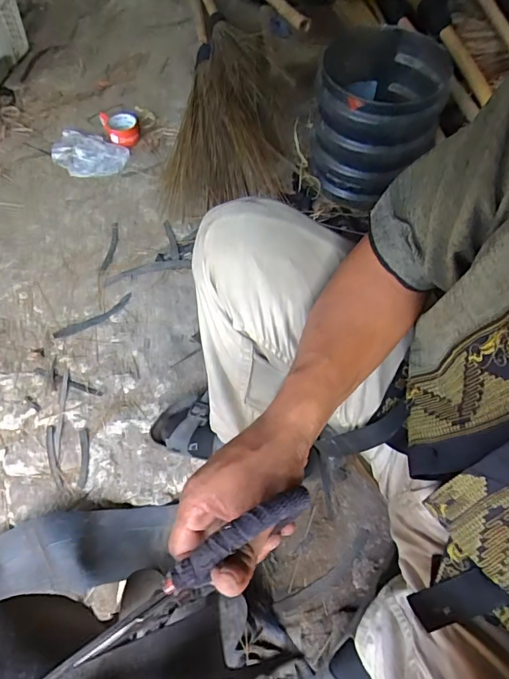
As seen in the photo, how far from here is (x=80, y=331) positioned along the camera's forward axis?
89.4 centimetres

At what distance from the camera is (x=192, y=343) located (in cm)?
89.0

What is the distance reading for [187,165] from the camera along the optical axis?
1.04 metres

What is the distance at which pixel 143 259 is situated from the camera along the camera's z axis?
1.00 meters

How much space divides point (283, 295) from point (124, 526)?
495 mm

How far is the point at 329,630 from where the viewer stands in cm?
66.0

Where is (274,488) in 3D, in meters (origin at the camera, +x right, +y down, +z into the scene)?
(0.013, 0.101, 0.306)

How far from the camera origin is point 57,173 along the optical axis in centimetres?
111.5

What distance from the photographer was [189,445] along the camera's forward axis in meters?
0.73

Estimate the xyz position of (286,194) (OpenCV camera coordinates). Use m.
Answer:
(0.078, -0.356, 1.111)

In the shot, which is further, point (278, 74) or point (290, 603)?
point (278, 74)

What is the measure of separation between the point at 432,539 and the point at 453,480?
0.14m

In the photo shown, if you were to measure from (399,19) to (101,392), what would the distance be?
113.8cm

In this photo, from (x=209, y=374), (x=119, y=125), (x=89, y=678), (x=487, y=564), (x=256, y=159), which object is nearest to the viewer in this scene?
(x=89, y=678)

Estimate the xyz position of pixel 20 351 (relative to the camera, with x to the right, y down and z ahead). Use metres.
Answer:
(-0.449, 0.024, 0.868)

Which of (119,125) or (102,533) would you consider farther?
(119,125)

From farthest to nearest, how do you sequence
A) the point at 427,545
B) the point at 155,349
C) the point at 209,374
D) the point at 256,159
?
the point at 256,159, the point at 155,349, the point at 209,374, the point at 427,545

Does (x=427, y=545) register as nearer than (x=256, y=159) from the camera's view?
Yes

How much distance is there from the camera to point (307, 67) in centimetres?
112.2

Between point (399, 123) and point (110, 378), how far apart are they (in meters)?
0.73

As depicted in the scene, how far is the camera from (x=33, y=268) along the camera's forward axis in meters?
0.96

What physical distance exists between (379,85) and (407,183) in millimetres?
812

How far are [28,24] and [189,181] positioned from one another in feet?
3.14
